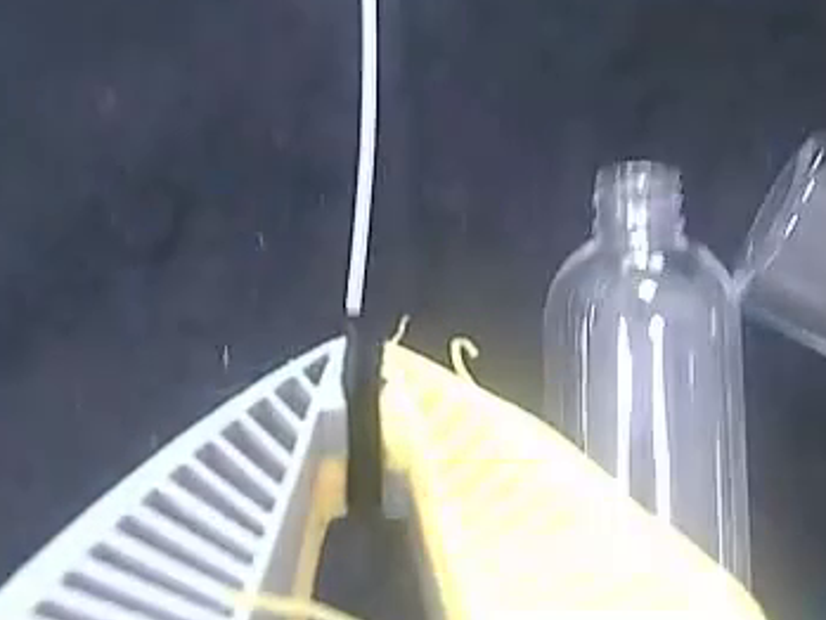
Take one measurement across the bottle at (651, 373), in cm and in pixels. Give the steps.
Actual span ≈ 4.2 cm
Endpoints: (544, 378), (741, 369)
Span in the image = √((741 - 544)² + (378 - 369)²) = 197 px
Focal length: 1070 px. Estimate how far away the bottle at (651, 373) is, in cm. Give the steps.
Depth = focal length · actual span / span in the image = 1070 · 4.2 / 197 = 22.8 cm
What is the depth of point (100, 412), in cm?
25.2
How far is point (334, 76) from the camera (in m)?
0.27
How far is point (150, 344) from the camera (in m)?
0.26
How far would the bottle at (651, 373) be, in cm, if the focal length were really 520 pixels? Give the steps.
Depth = focal length · actual span / span in the image = 520 · 4.2 / 197 = 11.1 cm
